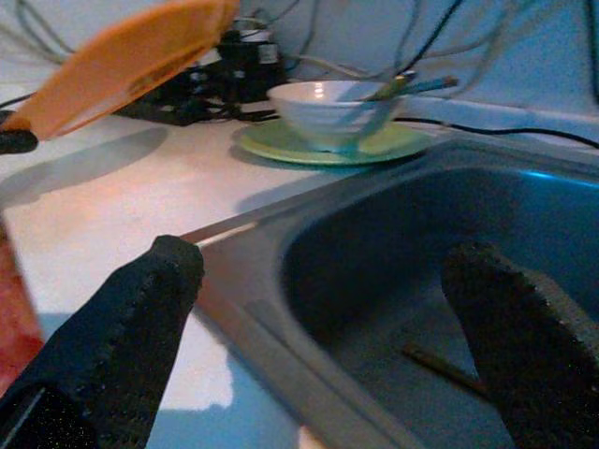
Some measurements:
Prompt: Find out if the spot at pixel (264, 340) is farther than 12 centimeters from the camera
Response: Yes.

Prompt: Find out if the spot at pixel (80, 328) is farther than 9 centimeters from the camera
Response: No.

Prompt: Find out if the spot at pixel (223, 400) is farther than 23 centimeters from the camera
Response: No.

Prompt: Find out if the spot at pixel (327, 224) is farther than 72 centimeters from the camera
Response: No.

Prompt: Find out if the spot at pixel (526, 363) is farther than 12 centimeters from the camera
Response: No.

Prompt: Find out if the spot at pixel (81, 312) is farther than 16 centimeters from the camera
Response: No.

